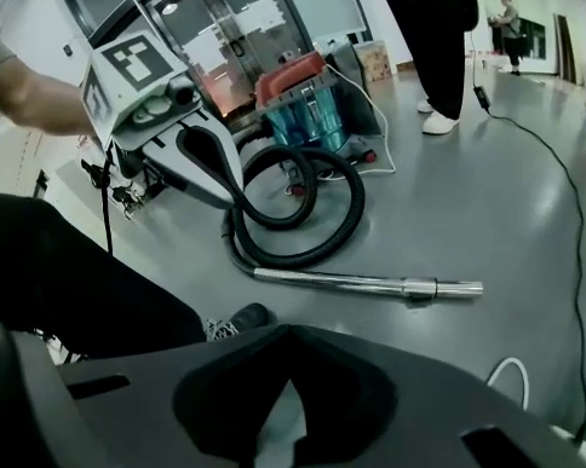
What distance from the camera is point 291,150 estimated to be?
1.811ft

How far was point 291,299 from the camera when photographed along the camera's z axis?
44.7 centimetres

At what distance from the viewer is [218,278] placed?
602 mm

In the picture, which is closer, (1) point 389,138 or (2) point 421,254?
(2) point 421,254

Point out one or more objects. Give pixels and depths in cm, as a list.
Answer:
- hose (298, 260): 48.6 cm

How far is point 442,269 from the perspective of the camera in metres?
0.335

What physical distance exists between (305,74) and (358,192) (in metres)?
0.439

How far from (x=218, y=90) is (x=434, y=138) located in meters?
2.878

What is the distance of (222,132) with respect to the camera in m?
0.191

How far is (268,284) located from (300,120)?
555 mm

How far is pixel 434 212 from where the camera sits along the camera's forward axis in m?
0.433

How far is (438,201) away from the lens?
447mm

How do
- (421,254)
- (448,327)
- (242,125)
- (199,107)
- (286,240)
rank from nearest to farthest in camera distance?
(199,107)
(448,327)
(421,254)
(286,240)
(242,125)

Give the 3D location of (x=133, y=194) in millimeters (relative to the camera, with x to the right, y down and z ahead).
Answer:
(-2497, -643, 2312)

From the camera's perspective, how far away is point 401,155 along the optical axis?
0.656m

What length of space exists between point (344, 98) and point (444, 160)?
464mm

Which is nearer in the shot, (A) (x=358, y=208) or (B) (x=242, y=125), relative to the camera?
(A) (x=358, y=208)

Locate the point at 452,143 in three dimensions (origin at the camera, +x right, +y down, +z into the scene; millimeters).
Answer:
(662, -382, 579)
